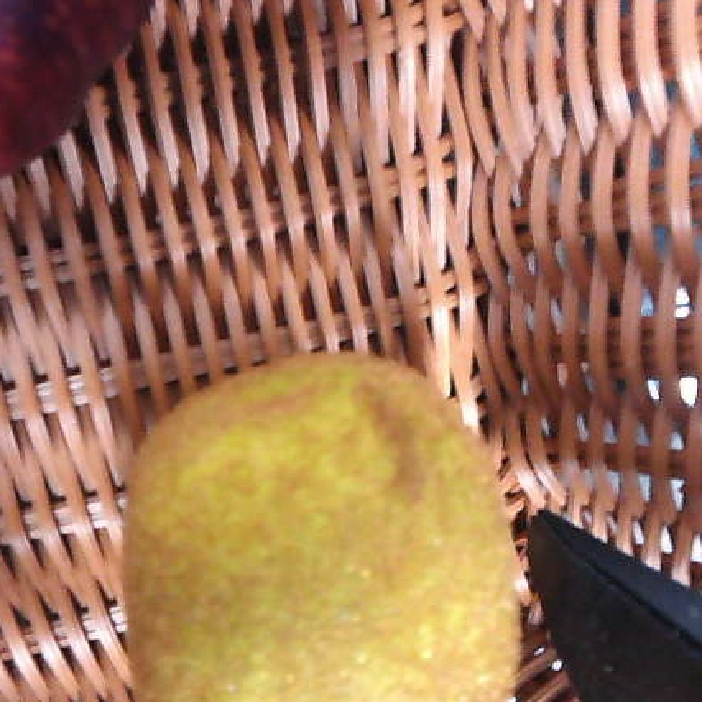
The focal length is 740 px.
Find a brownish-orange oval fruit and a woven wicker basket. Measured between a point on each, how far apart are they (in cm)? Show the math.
Brownish-orange oval fruit: at (321, 558), depth ≈ 9.2 cm
Woven wicker basket: at (375, 226), depth ≈ 13.5 cm
Difference in the image plane ≈ 5.0 cm
Depth difference = 13.5 - 9.2 = 4.3 cm
Distance = √(difference in the image plane² + depth difference²) = √(5.0² + 4.3²) = 6.6 cm
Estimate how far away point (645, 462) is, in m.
0.118
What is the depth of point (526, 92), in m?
0.121
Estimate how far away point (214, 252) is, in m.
0.133
